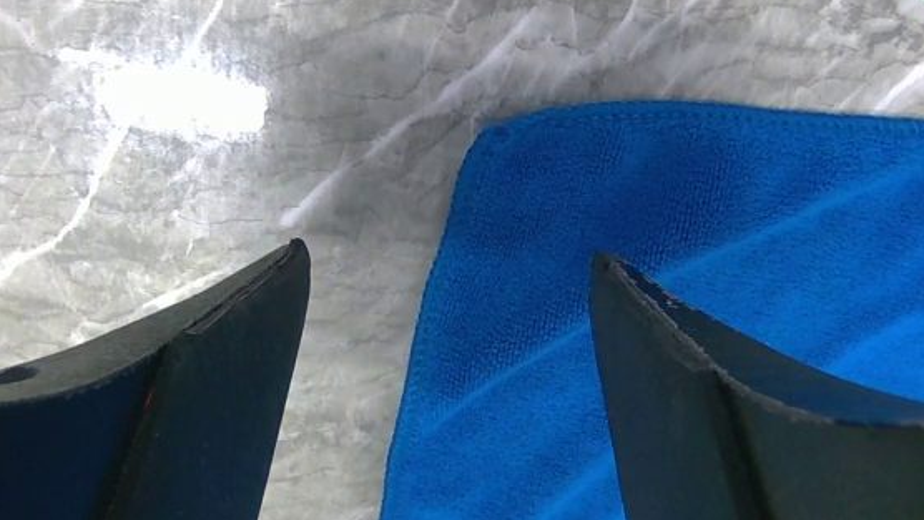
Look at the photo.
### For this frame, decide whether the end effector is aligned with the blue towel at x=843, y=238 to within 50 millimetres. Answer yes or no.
No.

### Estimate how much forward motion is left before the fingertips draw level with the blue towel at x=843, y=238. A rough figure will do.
Around 1 inch.

